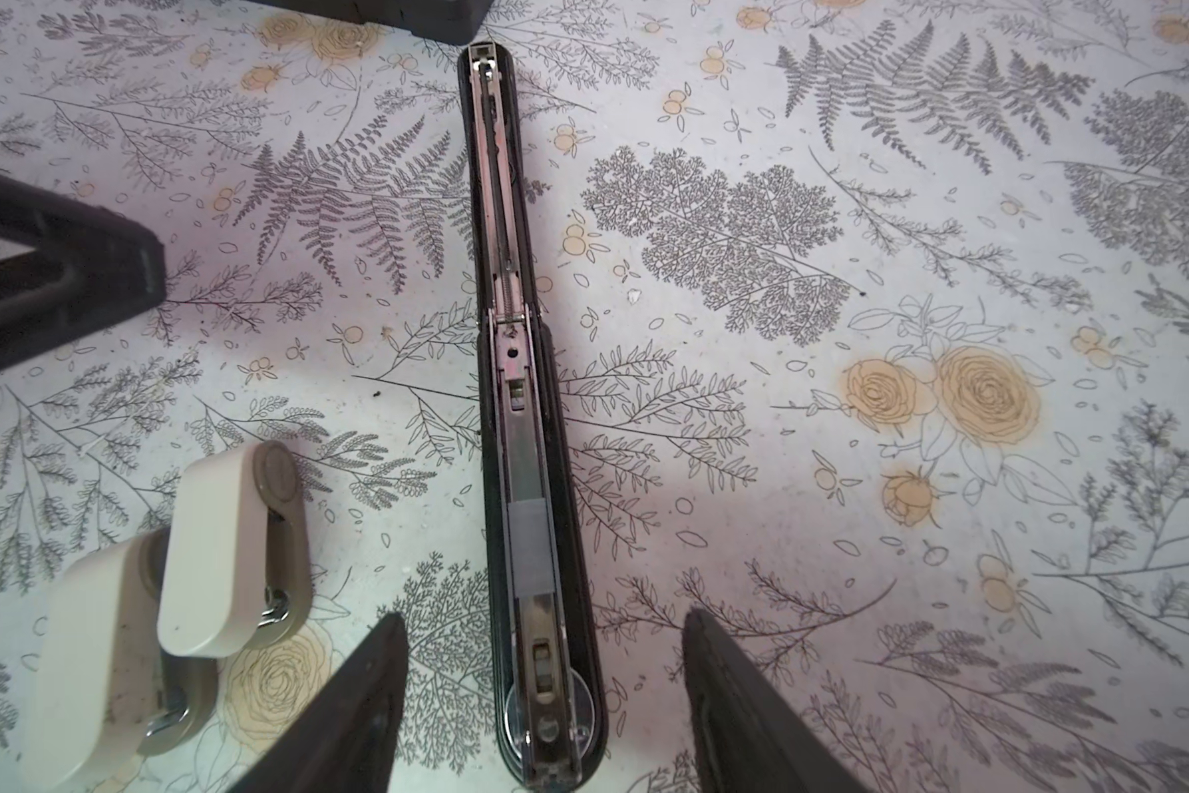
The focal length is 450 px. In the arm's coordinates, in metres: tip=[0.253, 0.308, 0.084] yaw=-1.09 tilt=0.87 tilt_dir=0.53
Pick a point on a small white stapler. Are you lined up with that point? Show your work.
Small white stapler: at (237, 572)
Where the gripper would land, going straight down: (550, 622)
Gap right in the image ≈ -0.095 m
Gap up in the image ≈ 0.013 m
Image right, in the arm's axes = (cos(yaw), sin(yaw)) = (cos(-1.09), sin(-1.09)) = (0.462, -0.887)
Image up, in the arm's axes = (-sin(yaw), cos(yaw)) = (0.887, 0.462)
Move = gap right * image right + gap up * image up = -0.095 * (0.462, -0.887) + 0.013 * (0.887, 0.462) = (-0.032, 0.090) m
Target = tip + move = (0.253, 0.308) + (-0.032, 0.090) = (0.221, 0.398) m
Distance to move = sqrt((-0.032)^2 + 0.090^2) = 0.096 m
Lined up (within 0.02 m)? 0.096 >= 0.02, so no
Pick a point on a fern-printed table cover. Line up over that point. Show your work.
Fern-printed table cover: at (862, 200)
Where the gripper would land, going straight down: (550, 622)
Gap right in the image ≈ 0.151 m
Gap up in the image ≈ 0.166 m
Image right, in the arm's axes = (cos(yaw), sin(yaw)) = (cos(-1.09), sin(-1.09)) = (0.462, -0.887)
Image up, in the arm's axes = (-sin(yaw), cos(yaw)) = (0.887, 0.462)
Move = gap right * image right + gap up * image up = 0.151 * (0.462, -0.887) + 0.166 * (0.887, 0.462) = (0.217, -0.057) m
Target = tip + move = (0.253, 0.308) + (0.217, -0.057) = (0.470, 0.251) m
Distance to move = sqrt(0.217^2 + (-0.057)^2) = 0.224 m
Already lined up (within 0.02 m)? 0.224 >= 0.02, so no
